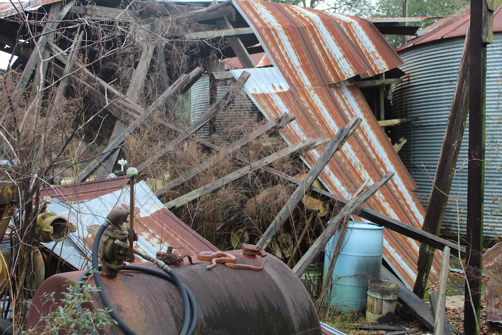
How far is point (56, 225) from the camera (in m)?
3.605
